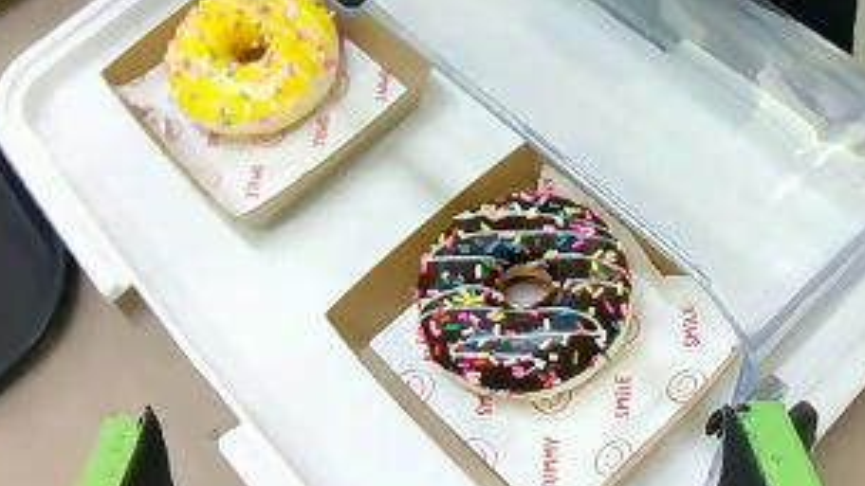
(1) What's the grasp width for the multicoloured-sprinkle donut at pixel (544,243)? Answer in millimeters. Return JSON.
Solution: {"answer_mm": 88}
(2) Checking: how far is the multicoloured-sprinkle donut at pixel (544,243) from my camera right now? Answer in millimeters. Return JSON.
Solution: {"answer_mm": 431}
